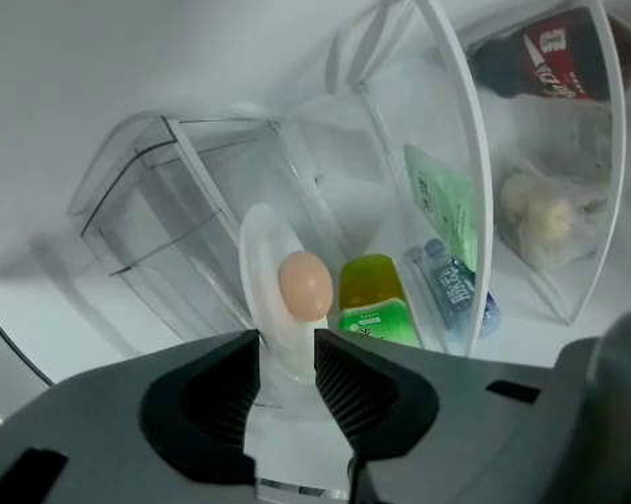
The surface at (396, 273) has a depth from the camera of 14 inches.
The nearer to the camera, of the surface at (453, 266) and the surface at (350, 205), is the surface at (453, 266).
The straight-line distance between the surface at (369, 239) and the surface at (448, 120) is 11 inches.
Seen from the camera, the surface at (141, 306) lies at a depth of 6 inches.
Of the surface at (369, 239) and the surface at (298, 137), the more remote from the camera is the surface at (369, 239).
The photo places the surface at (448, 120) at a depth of 12 inches.
